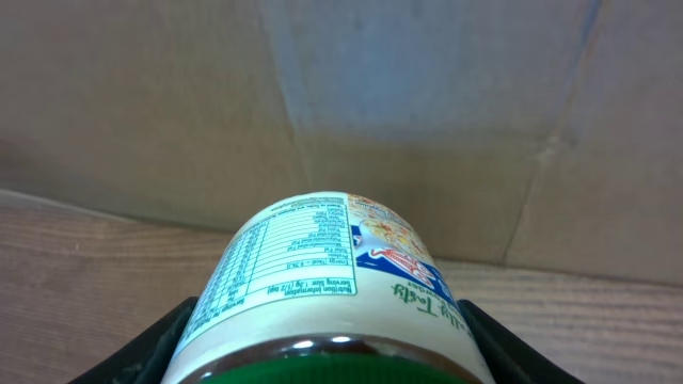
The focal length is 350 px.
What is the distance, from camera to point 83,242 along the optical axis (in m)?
0.360

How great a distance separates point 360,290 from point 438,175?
16.5 centimetres

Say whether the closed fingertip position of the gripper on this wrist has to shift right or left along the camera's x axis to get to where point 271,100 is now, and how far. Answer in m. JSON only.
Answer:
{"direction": "left", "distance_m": 0.040}

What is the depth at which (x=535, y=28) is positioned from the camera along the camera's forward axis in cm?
14.1

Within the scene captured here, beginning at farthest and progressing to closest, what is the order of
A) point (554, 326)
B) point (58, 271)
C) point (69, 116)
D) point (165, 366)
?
point (58, 271)
point (69, 116)
point (554, 326)
point (165, 366)

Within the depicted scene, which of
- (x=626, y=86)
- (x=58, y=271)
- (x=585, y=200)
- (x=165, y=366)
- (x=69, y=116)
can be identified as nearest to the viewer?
(x=165, y=366)

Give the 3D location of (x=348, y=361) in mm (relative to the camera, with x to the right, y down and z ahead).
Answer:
(2, 28, 56)

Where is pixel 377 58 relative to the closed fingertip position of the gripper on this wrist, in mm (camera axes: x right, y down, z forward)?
(19, -100, 74)

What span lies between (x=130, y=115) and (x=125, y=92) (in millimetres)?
23

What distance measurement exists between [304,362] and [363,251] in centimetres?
2.9

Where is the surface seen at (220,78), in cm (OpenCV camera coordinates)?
(-7.1, -6.7, 20.7)

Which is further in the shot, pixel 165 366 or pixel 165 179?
pixel 165 179

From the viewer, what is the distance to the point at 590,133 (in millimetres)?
169

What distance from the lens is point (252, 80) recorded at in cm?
20.2

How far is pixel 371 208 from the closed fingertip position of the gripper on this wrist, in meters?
0.031

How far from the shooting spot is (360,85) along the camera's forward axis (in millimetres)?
184

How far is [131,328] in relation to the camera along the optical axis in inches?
11.13

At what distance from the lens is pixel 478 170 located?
0.205m

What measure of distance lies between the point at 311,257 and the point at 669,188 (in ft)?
0.686

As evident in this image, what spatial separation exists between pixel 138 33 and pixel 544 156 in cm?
24.0

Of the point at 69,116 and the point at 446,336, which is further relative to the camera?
the point at 69,116

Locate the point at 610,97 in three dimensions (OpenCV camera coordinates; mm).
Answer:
(122, -41, 153)

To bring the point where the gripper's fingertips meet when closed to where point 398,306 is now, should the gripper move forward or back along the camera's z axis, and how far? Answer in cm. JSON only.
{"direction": "back", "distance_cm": 2.9}

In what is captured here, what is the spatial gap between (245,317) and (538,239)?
233mm

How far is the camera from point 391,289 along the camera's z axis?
0.069 m

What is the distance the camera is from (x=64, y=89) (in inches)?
10.20

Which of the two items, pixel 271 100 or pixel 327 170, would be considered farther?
pixel 327 170
